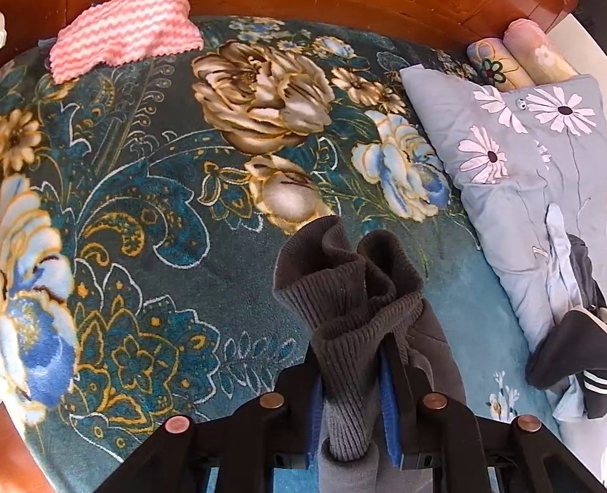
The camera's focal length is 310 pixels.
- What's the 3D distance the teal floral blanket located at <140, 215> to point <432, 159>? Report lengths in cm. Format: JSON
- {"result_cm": 46.0}
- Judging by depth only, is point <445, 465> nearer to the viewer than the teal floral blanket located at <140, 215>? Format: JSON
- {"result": true}
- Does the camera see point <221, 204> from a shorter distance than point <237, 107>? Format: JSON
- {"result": true}
